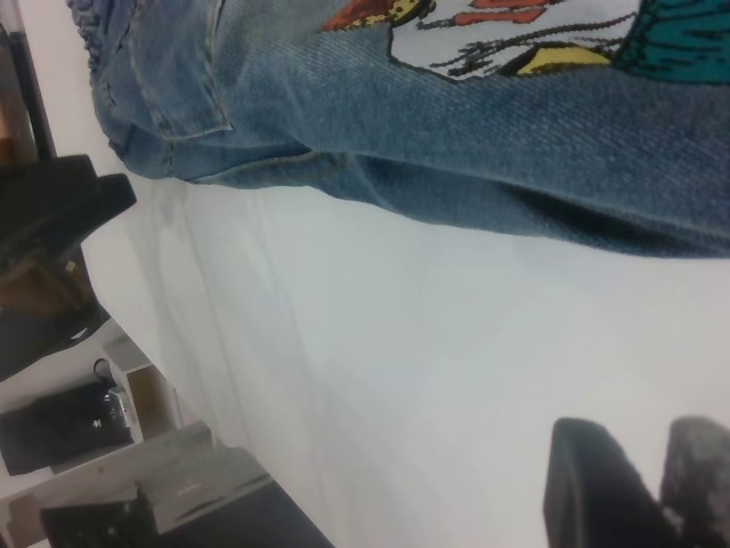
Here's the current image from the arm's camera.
depth order the spot at [646, 458] vs the spot at [536, 515] - farther: the spot at [536, 515]
depth at the spot at [106, 360]: 127.6 inches
lens-to-spot at [366, 506] distance: 14.0 inches
depth of the spot at [645, 437]: 7.3 inches
camera-to-spot at [322, 40] distance: 6.8 inches
depth at the spot at [132, 259]: 24.1 inches
